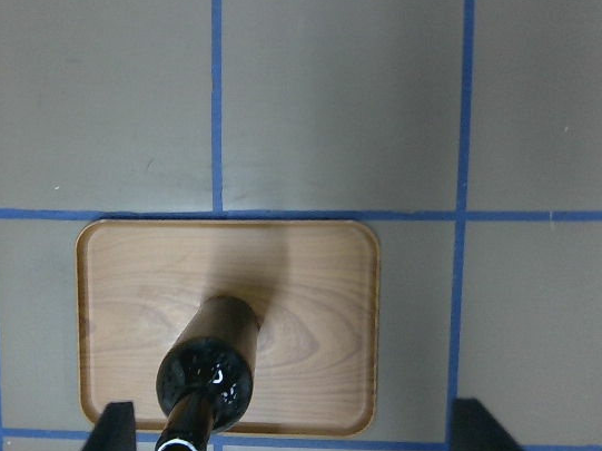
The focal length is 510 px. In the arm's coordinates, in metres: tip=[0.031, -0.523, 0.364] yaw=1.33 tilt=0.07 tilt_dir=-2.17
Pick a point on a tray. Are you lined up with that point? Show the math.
Tray: pixel (306, 275)
Going straight down, the gripper lands at: (284, 253)
Error right in the image ~ 0.023 m
Error up in the image ~ -0.023 m
Image right, in the arm's axes = (cos(yaw), sin(yaw)) = (cos(1.33), sin(1.33)) = (0.238, 0.971)
Image up, in the arm's axes = (-sin(yaw), cos(yaw)) = (-0.971, 0.238)
Move = error right * image right + error up * image up = 0.023 * (0.238, 0.971) + (-0.023) * (-0.971, 0.238) = (0.028, 0.017) m
New position = tip + move = (0.031, -0.523) + (0.028, 0.017) = (0.059, -0.506) m
Distance to move = sqrt(0.028**2 + 0.017**2) = 0.033 m
Lined up (within 0.02 m)? 0.033 >= 0.02, so no
